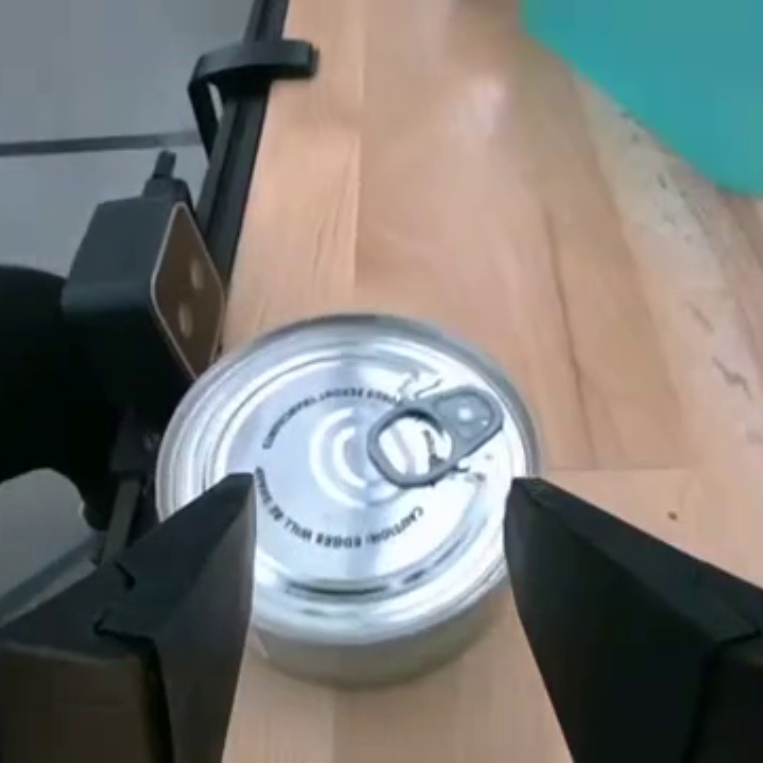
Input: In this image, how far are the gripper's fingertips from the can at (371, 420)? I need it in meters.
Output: Approximately 0.05 m.
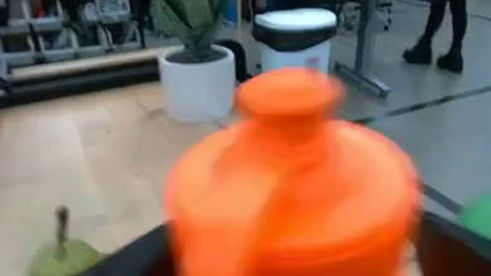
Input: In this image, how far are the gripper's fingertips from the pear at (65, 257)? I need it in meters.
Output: Approximately 0.19 m.
